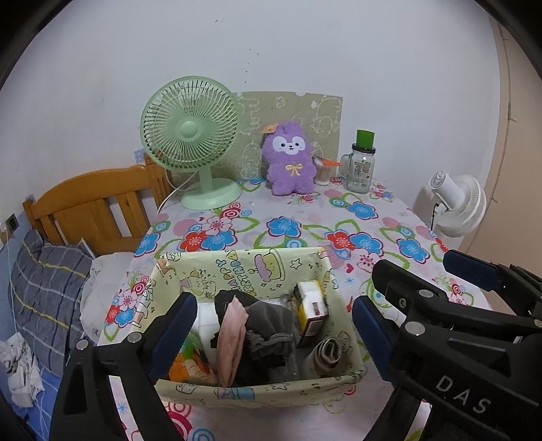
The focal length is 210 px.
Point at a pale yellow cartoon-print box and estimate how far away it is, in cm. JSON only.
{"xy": [237, 268], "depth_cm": 24.0}
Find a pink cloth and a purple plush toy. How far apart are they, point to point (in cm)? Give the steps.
Pink cloth: pixel (230, 336), depth ≈ 16.5 cm
Purple plush toy: pixel (289, 159), depth ≈ 52.9 cm
Difference across the image ≈ 30.3 cm
Depth difference = 52.9 - 16.5 = 36.4 cm
Total distance = sqrt(difference across the image^2 + depth difference^2) = sqrt(30.3^2 + 36.4^2) = 47.4 cm
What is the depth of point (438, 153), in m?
0.659
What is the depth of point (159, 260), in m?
0.217
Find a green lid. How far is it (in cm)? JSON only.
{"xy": [365, 139], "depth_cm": 49.6}
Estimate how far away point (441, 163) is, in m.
0.689
